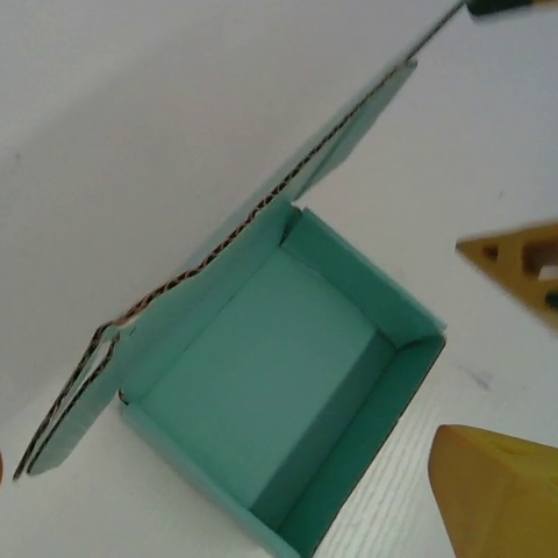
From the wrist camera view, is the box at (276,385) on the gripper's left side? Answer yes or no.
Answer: no
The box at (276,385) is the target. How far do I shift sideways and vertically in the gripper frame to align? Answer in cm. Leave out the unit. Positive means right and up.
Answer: [3.2, -9.6]
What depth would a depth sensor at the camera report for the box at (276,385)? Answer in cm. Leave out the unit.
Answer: 25.9
